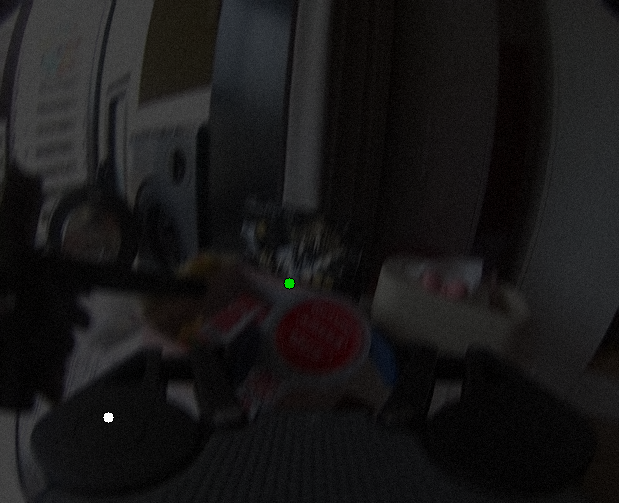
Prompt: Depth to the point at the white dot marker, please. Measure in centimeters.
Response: 4.6

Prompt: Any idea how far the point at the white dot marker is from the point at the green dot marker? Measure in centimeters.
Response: 36.7

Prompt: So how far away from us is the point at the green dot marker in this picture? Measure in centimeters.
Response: 41.3

